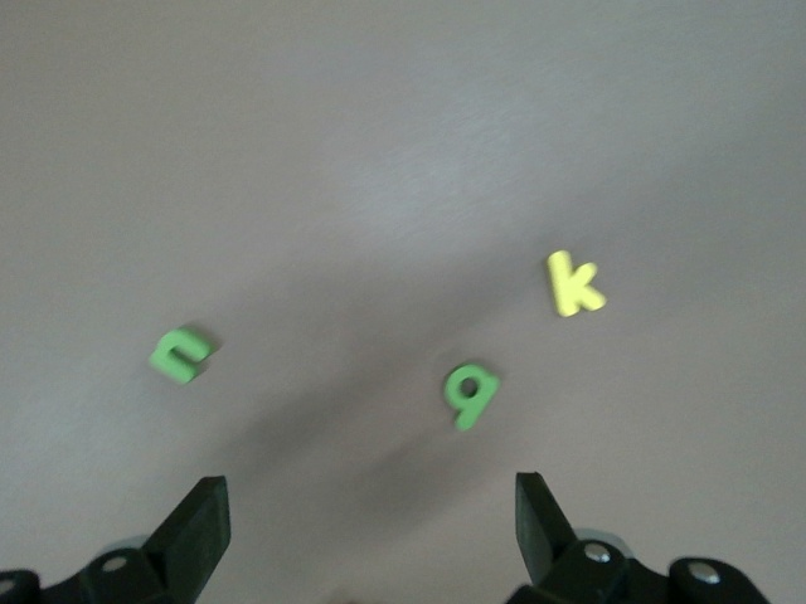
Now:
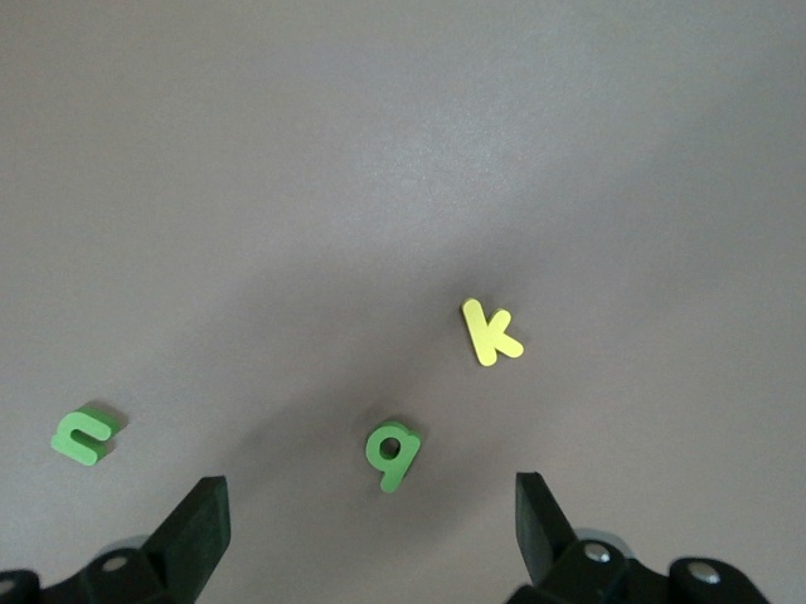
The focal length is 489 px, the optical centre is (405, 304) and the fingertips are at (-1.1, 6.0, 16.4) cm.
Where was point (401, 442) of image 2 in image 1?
[479, 383]
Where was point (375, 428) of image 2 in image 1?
[455, 368]
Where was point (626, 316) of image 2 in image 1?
[703, 278]
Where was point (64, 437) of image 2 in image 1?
[163, 354]
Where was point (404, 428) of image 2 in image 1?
[484, 370]
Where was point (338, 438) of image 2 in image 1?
[418, 376]
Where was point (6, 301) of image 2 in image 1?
[119, 219]
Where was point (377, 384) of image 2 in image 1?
[460, 327]
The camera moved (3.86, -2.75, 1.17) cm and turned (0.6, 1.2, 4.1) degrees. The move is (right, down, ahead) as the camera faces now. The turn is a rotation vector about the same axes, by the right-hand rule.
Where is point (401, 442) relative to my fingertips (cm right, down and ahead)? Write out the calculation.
Same point in image 1: (479, 383)
Lens distortion: small
Corrected for the turn = (479, 383) rotated by (-0.6, -1.2, -4.1) degrees = (474, 383)
Parallax in x = 474 - 401 = 73 px
Pixels from centre = 474 - 405 = 69 px
Depth = (focal length * move right - pixels from centre * move ahead) / parallax = (489 * 3.86 - 69 * 1.17) / 73 = (1887.54 - 80.73) / 73 = 1806.81 / 73 = 24.8 cm
Right of the camera = (x - centre x) * depth / focal length = (401 - 405) * 24.8 / 489 = -0.2 cm
Down from the camera = (y - centre y) * depth / focal length = (442 - 304) * 24.8 / 489 = 7.0 cm
From the fingertips = (right, down, depth) - fingertips = (-0.2, 7.0, 24.8) - (-1.1, 6.0, 16.4) = (0.9, 1.0, 8.4) cm
Between the fingers? no
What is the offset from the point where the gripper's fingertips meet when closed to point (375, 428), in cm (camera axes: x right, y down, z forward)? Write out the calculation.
Same point in image 1: (455, 368)
Lens distortion: small
Corrected for the turn = (455, 368) rotated by (-0.6, -1.2, -4.1) degrees = (449, 370)
Parallax in x = 449 - 375 = 74 px
Pixels from centre = 449 - 405 = 44 px
Depth = (focal length * move right - pixels from centre * move ahead) / parallax = (489 * 3.86 - 44 * 1.17) / 74 = (1887.54 - 51.48) / 74 = 1836.06 / 74 = 24.8 cm
Right of the camera = (x - centre x) * depth / focal length = (375 - 405) * 24.8 / 489 = -1.5 cm
Down from the camera = (y - centre y) * depth / focal length = (428 - 304) * 24.8 / 489 = 6.3 cm
From the fingertips = (right, down, depth) - fingertips = (-1.5, 6.3, 24.8) - (-1.1, 6.0, 16.4) = (-0.4, 0.3, 8.4) cm
Between the fingers? no
